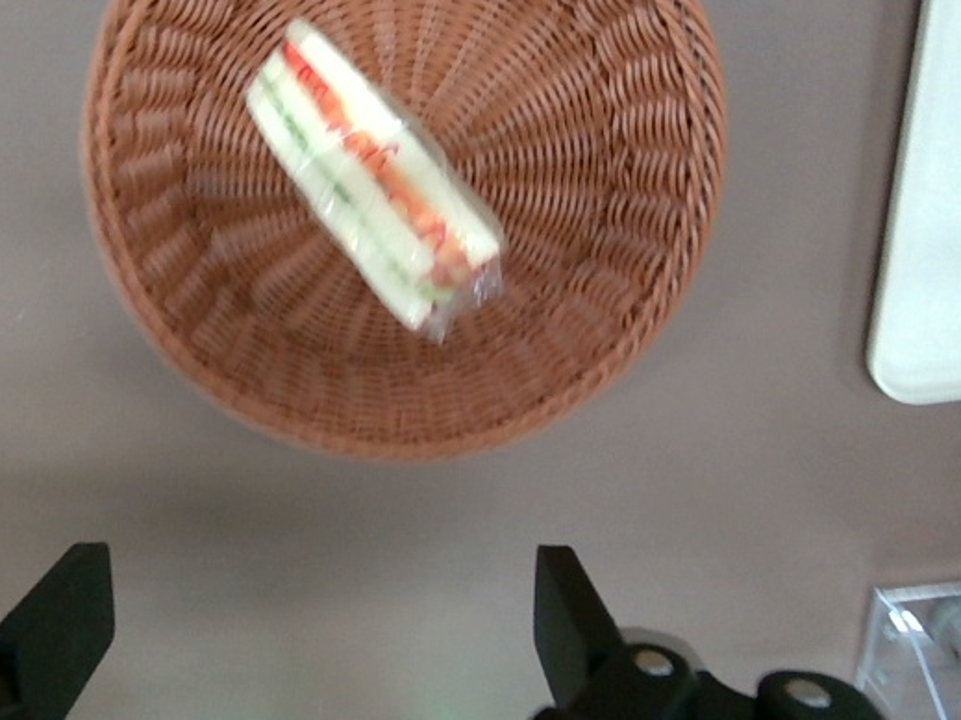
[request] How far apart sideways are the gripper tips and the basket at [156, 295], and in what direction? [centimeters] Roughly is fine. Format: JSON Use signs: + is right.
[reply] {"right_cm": -10}
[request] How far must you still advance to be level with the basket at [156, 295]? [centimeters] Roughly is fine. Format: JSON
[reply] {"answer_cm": 20}
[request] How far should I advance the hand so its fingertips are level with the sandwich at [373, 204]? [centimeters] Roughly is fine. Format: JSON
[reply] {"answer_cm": 13}
